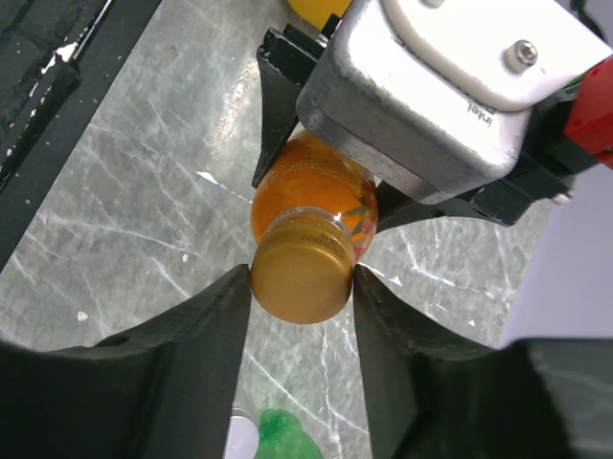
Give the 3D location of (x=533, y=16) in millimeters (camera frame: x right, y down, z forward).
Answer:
(42, -40, 71)

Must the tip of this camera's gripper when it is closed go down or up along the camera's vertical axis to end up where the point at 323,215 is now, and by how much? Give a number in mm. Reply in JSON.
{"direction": "up", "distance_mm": 23}

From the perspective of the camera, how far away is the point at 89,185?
1.124ft

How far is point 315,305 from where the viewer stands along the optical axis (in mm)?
142

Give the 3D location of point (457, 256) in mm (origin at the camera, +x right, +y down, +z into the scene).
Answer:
(228, 47, 597)

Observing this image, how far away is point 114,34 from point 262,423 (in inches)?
17.46

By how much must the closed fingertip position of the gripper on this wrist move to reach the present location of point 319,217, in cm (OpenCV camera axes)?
(0.8, -2.2, 0.1)

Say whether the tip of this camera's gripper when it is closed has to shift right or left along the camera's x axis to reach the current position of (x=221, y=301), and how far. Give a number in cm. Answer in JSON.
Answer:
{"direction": "left", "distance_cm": 2.0}

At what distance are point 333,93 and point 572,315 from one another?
0.716 m

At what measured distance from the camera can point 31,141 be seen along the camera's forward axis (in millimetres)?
322

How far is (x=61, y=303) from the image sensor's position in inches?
13.45

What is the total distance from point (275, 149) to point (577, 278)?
663 millimetres

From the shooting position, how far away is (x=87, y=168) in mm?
340

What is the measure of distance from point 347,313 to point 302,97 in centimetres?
44.9

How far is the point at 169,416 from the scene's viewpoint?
2.71 inches

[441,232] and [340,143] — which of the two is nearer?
[340,143]

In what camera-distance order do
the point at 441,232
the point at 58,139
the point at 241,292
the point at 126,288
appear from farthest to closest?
the point at 441,232 > the point at 126,288 > the point at 58,139 > the point at 241,292

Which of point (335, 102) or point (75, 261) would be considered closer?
point (335, 102)

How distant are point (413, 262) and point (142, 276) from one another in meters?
0.363

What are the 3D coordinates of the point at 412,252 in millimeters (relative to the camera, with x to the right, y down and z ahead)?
(143, 37, 548)

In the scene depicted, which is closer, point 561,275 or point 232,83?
point 232,83

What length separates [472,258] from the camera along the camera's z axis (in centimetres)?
61.6

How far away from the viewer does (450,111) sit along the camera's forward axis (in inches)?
2.62

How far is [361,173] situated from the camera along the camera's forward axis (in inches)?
7.05

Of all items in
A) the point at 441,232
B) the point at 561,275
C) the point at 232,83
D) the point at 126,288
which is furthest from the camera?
the point at 561,275

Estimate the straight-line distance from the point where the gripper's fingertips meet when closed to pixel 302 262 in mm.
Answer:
14
